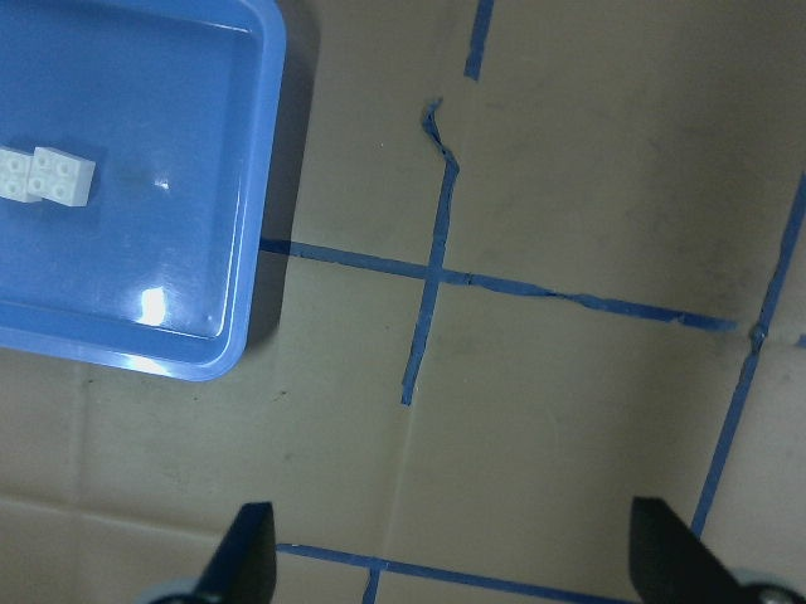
Query: How far is it, along the gripper's heading, from the fingertips to the white block seen at <59, 176>?
[A] 24.7cm [B] 17.5cm
Result: A
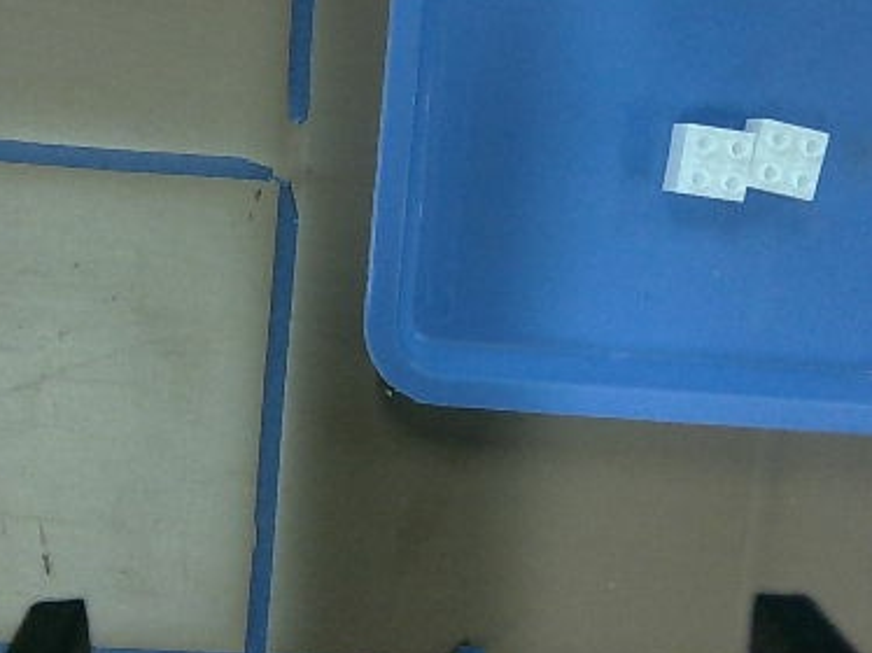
Query: How far is it, along the gripper's heading, from the fingertips to the white block seen at <705, 157>?
[A] 19.2cm [B] 34.3cm
Result: B
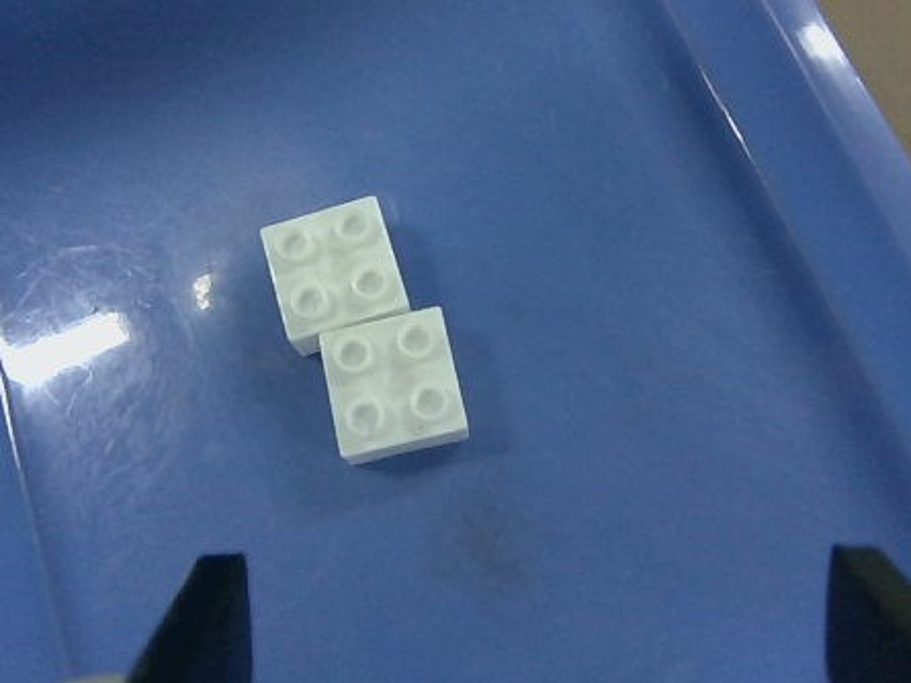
Query: How far is it, along the gripper's heading, from the fingertips to the white block seen at <392, 381>?
[A] 18.5cm [B] 9.7cm
Result: B
